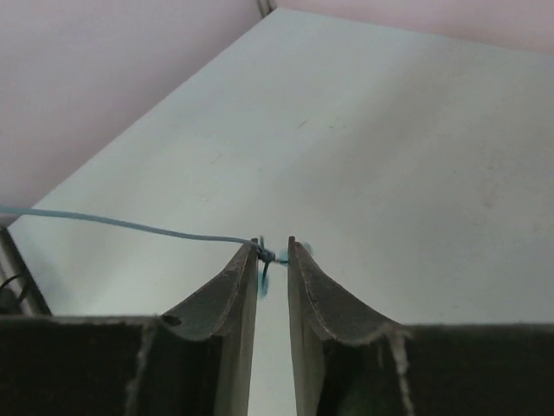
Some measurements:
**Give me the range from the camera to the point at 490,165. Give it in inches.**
16.9 in

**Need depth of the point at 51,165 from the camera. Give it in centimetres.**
71.0 cm

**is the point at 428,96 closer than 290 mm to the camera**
no

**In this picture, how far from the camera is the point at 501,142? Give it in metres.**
0.443 m

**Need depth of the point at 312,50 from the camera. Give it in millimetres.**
685 mm

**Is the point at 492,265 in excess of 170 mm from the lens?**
yes

